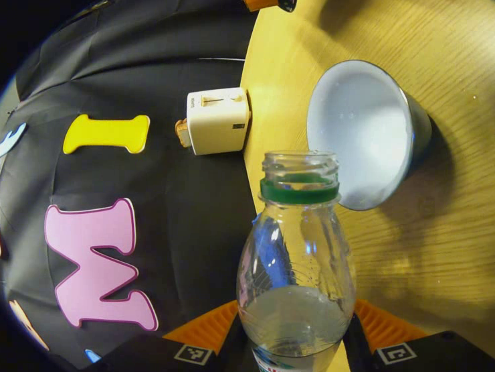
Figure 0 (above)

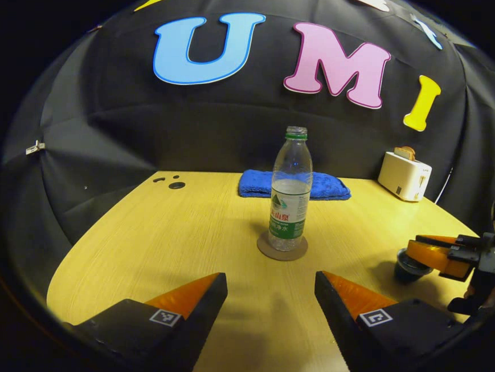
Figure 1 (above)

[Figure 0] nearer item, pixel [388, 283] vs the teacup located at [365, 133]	teacup located at [365, 133]
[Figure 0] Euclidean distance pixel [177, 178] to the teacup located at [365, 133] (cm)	55.8
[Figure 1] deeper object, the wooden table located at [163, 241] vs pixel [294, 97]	pixel [294, 97]
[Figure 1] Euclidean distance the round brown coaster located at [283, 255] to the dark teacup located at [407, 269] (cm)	21.0
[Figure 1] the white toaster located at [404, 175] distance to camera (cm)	45.9
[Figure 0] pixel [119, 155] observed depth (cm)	56.6
